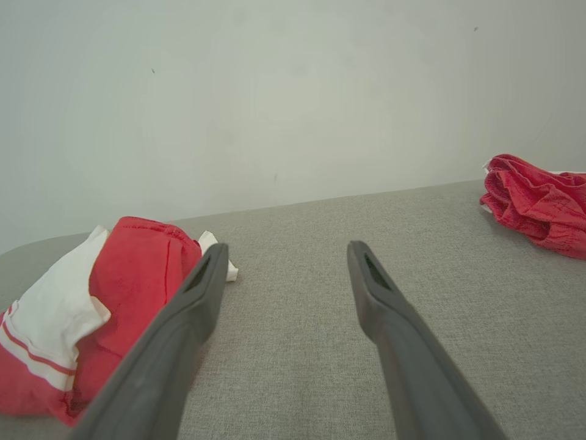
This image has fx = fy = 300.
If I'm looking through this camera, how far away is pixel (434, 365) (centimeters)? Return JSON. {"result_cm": 6.2}
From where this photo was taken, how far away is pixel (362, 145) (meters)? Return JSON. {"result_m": 0.597}
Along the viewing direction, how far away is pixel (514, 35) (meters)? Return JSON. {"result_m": 0.491}
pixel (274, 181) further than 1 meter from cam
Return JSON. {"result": false}
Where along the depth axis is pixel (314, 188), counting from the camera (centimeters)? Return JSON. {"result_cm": 64.7}
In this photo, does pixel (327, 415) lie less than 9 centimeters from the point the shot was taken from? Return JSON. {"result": false}
